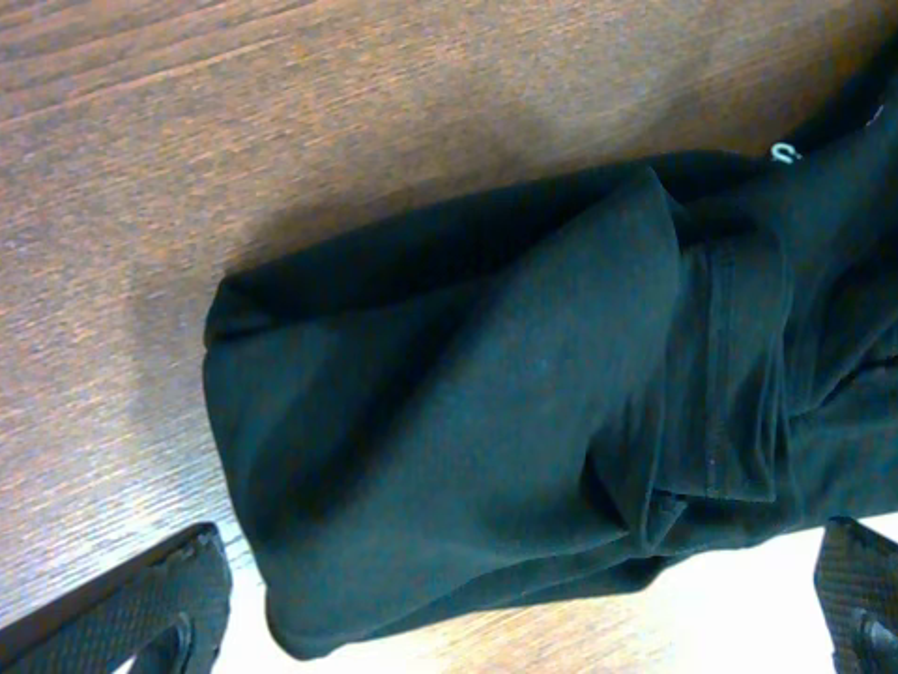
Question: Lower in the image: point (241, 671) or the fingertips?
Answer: point (241, 671)

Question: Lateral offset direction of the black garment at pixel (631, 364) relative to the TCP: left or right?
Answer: right

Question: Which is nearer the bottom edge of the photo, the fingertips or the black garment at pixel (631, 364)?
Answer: the fingertips

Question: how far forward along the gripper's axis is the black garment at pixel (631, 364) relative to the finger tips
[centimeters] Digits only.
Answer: 9.4

